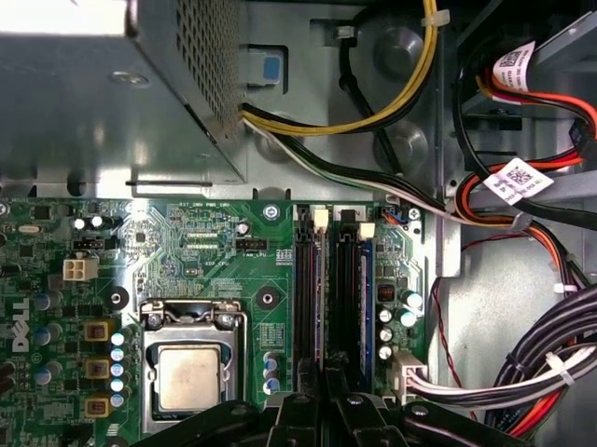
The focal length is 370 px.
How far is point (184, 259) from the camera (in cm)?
18.5
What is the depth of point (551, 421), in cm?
21.0
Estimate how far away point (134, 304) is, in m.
0.183
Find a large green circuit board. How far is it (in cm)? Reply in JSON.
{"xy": [171, 249], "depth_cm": 18.5}
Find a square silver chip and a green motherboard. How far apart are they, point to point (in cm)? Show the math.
Square silver chip: pixel (187, 382), depth ≈ 17.9 cm
Green motherboard: pixel (145, 307), depth ≈ 18.0 cm
Difference across the image ≈ 4.2 cm
Depth difference = 18.0 - 17.9 = 0.1 cm
Total distance = sqrt(difference across the image^2 + depth difference^2) = sqrt(4.2^2 + 0.1^2) = 4.2 cm
